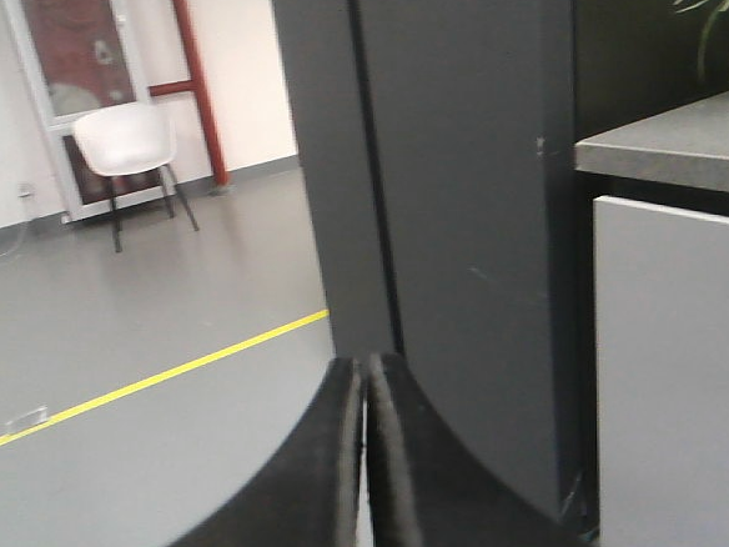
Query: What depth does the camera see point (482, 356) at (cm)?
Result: approximately 108.6 cm
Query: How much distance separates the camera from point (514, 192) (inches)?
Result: approximately 34.5 in
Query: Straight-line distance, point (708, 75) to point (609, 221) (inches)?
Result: approximately 17.4 in
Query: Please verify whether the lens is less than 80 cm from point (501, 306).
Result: no
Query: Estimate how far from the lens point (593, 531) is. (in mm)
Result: approximately 1111 mm
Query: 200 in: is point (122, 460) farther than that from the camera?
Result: no
